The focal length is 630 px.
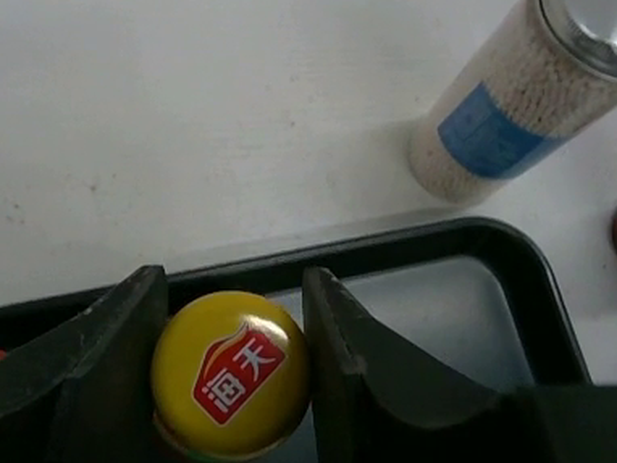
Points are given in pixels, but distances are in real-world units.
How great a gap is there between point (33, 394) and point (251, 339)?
5.9 centimetres

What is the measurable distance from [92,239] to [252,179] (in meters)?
0.091

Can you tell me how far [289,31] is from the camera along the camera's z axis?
0.376 m

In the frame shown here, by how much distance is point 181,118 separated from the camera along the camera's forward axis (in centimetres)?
34.4

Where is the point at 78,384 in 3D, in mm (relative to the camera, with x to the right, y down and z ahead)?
(-30, 20, 79)

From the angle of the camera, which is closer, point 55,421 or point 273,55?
point 55,421

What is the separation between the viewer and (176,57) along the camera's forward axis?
0.355 metres

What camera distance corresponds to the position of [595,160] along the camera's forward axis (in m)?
0.394

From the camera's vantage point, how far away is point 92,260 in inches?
12.29

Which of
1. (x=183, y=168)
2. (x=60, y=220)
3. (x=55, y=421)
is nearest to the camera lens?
(x=55, y=421)

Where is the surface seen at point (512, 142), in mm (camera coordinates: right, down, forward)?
(91, -40, 290)

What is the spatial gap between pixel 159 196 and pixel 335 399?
257 millimetres

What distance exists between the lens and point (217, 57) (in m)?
0.360

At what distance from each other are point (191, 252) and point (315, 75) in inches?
5.13

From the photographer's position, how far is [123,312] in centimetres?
11.0

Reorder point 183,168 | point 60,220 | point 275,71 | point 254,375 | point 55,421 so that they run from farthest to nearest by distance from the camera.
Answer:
point 275,71 → point 183,168 → point 60,220 → point 254,375 → point 55,421

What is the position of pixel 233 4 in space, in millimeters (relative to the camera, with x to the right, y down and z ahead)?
(-45, -137, 373)

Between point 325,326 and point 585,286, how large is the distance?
301 millimetres

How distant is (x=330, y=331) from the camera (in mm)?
104

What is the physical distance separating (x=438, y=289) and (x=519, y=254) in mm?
46

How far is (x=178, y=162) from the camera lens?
1.105ft

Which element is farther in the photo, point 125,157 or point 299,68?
point 299,68

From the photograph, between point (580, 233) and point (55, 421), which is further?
point (580, 233)
